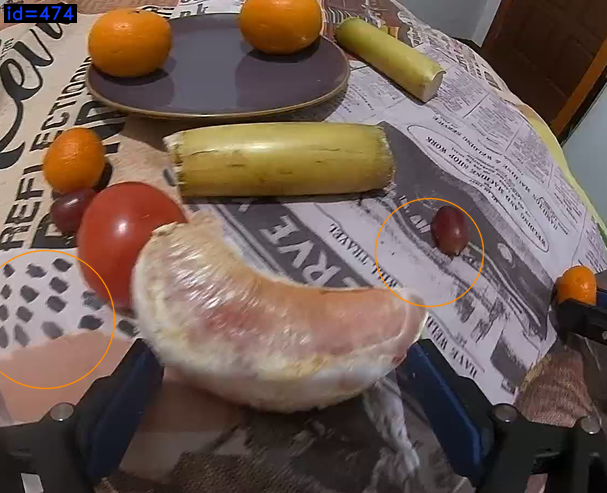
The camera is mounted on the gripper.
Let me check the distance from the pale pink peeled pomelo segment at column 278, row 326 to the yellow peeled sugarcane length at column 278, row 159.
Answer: Around 8.3 cm.
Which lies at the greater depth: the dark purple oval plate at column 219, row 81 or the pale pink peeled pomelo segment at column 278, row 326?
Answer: The dark purple oval plate.
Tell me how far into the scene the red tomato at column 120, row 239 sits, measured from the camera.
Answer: Around 10.1 cm.
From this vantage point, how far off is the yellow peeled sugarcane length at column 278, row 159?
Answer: Around 14.6 cm.
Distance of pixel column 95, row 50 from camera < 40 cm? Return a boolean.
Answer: True
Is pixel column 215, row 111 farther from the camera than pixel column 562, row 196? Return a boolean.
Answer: False
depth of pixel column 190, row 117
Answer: Around 15.5 cm.
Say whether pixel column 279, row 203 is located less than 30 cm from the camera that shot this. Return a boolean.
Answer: True
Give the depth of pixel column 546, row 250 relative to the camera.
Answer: Around 18.3 cm.
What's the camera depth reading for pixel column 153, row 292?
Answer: Around 8.9 cm.
